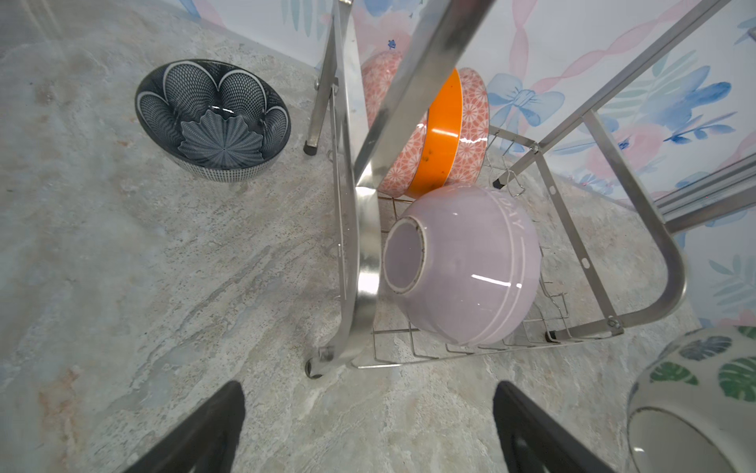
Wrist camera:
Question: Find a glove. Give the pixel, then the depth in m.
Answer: I can't spot any glove.

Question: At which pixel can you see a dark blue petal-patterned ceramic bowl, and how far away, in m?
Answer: (x=212, y=119), 0.264 m

